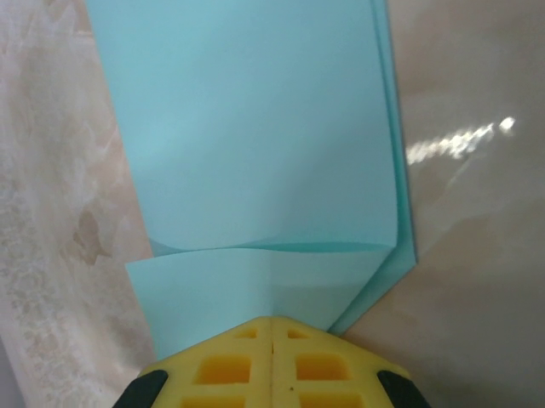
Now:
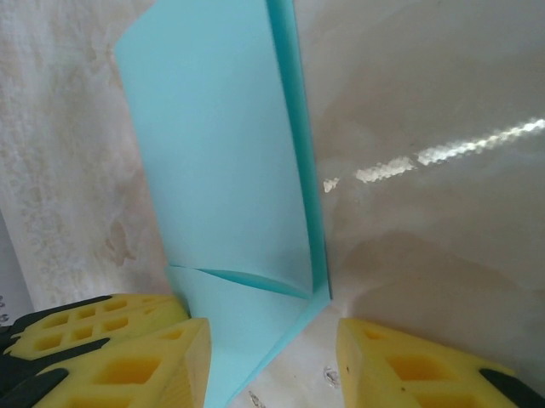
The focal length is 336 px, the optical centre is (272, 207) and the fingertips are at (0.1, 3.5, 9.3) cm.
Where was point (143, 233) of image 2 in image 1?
[120, 224]
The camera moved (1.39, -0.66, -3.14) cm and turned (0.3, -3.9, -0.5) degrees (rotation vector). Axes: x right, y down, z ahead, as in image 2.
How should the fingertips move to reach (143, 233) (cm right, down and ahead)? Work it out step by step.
In image 1: (120, 224)
Lens distortion: small
With the camera's turn undone = (120, 224) rotated by (-0.3, 3.9, 0.5) degrees = (147, 224)
Shift in y = 224 - 233 = -9 px, too small to triangulate
Estimated depth ≈ 17.8 cm
Right of the camera = (x - centre x) · depth / focal length = (143 - 272) · 17.8 / 336 = -6.8 cm
Down from the camera = (y - centre y) · depth / focal length = (233 - 207) · 17.8 / 336 = 1.4 cm
From the fingertips = (right, down, depth) - fingertips = (-6.8, 1.4, 17.8) - (0.1, 3.5, 9.3) = (-6.9, -2.1, 8.5) cm
If I closed now, would that point be between the fingertips? no
